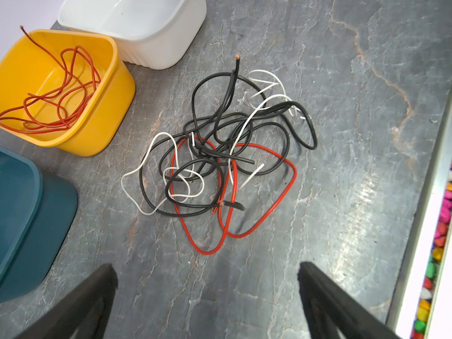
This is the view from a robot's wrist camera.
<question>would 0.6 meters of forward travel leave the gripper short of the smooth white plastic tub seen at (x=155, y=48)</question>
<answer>No</answer>
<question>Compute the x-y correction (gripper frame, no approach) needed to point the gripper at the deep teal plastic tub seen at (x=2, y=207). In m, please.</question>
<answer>0.314 meters left, 0.102 meters down</answer>
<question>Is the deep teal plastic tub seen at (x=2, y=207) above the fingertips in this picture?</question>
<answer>Yes</answer>
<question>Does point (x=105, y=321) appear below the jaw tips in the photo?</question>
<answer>Yes</answer>
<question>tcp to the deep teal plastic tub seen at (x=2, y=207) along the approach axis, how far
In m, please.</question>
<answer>Roughly 0.185 meters</answer>
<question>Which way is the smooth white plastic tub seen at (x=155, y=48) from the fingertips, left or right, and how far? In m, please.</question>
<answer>0.062 meters left</answer>
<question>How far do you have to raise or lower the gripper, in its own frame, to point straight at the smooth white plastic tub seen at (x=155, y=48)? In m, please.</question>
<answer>0.106 meters up</answer>
